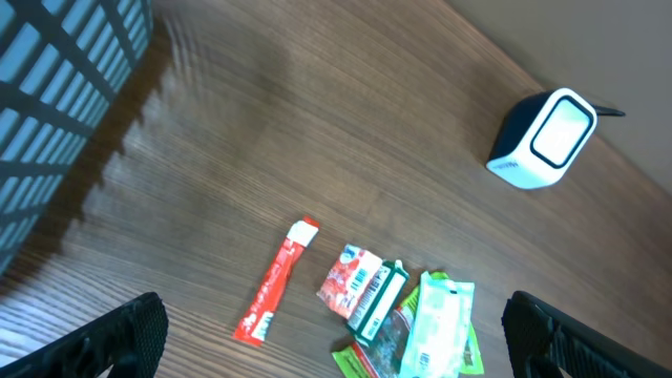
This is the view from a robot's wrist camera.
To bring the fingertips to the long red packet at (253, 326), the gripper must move 9.1 cm to the left, 22.7 cm down and 19.9 cm forward.
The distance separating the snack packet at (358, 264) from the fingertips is 28.1 cm.
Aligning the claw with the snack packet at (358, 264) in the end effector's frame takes 2.4 cm to the right and 16.4 cm down.
